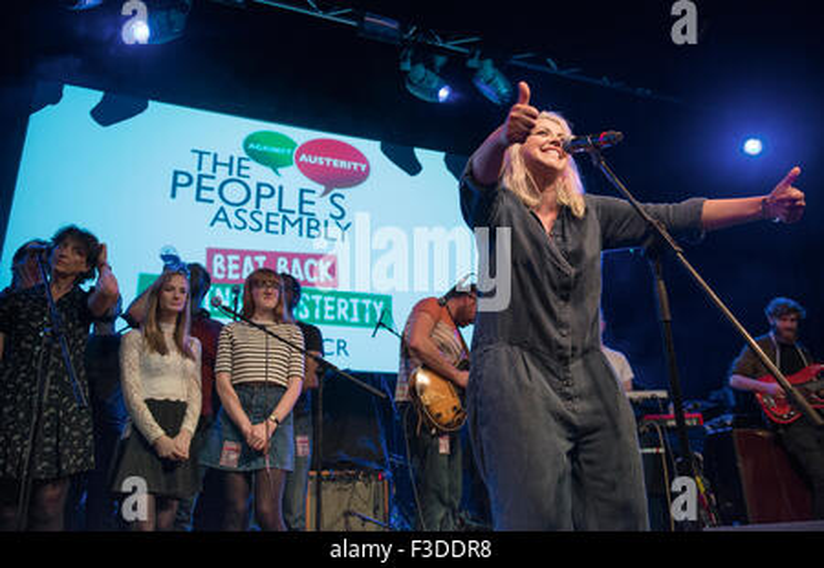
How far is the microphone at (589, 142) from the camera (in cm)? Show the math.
Opposite edges: (563, 146), (623, 137)
Physical size parallel to the image plane: about 20.3 cm
Size in the image = sqrt((623 - 563)^2 + (146 - 137)^2) = 61 px
Focal length: about 660 px
Distance from the camera = focal length * physical size / size in the image = 660 * 20.3 / 61 = 219.6 cm
